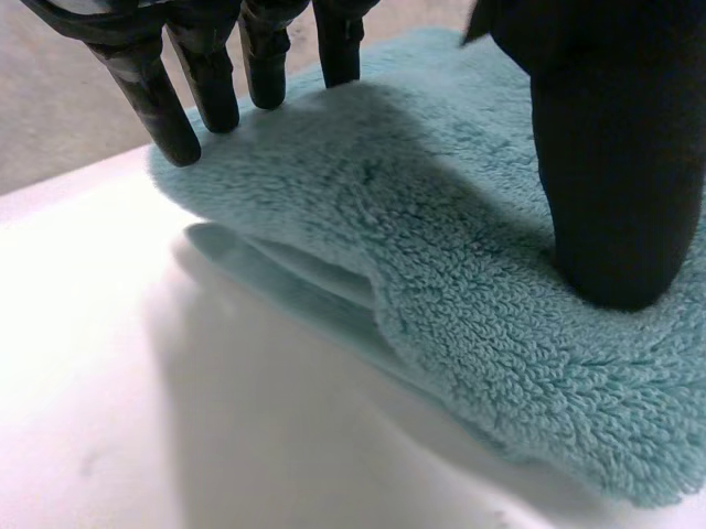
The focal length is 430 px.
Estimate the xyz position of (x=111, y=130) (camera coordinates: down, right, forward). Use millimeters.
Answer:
(-173, -305, 540)

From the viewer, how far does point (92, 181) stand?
48.5 centimetres

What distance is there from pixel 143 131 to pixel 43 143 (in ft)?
0.367

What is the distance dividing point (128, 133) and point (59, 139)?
7.6 cm

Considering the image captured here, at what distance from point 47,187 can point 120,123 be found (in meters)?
0.118

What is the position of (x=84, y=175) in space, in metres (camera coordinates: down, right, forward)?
(-0.109, -0.318, 0.507)

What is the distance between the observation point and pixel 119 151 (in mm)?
549

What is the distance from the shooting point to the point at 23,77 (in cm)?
47.9

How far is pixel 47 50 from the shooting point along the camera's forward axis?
1.581 feet

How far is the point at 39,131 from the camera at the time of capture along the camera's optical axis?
50.2 centimetres

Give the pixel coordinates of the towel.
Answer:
(464,254)

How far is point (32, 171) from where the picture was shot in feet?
1.675

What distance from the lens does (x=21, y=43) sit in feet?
1.538

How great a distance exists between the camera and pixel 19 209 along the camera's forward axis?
0.448 meters

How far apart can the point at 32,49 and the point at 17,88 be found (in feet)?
0.154
